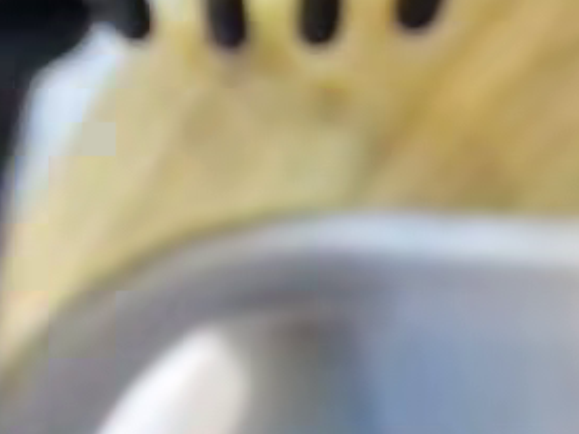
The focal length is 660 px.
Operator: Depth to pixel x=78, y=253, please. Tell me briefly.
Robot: Maybe 18.8 cm.
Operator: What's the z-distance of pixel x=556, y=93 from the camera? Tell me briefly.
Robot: The camera is 17.8 cm from pixel x=556, y=93.
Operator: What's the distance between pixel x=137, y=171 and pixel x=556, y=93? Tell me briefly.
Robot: roughly 11.8 cm
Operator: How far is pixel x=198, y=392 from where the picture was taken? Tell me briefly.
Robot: About 18.3 cm from the camera.
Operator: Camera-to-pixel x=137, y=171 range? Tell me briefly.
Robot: Pixel x=137, y=171 sits about 19.0 cm away.
